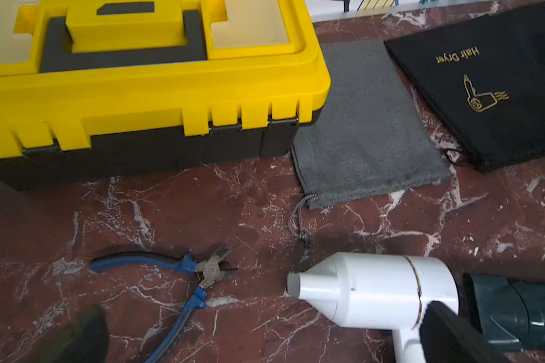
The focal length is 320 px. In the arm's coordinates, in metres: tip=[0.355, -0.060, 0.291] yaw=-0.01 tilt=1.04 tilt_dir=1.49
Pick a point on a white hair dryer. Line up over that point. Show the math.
White hair dryer: at (368, 290)
Going straight down, the gripper lands at: (229, 339)
Offset right in the image ≈ 0.126 m
Offset up in the image ≈ 0.036 m
Image right, in the arm's axes = (cos(yaw), sin(yaw)) = (cos(-0.01), sin(-0.01)) = (1.000, -0.010)
Image up, in the arm's axes = (-sin(yaw), cos(yaw)) = (0.010, 1.000)
Move = offset right * image right + offset up * image up = 0.126 * (1.000, -0.010) + 0.036 * (0.010, 1.000) = (0.126, 0.035) m
New position = tip + move = (0.355, -0.060) + (0.126, 0.035) = (0.481, -0.025) m
Length of the move = sqrt(0.126^2 + 0.035^2) = 0.131 m
Already lined up (within 0.02 m)? 0.131 >= 0.02, so no
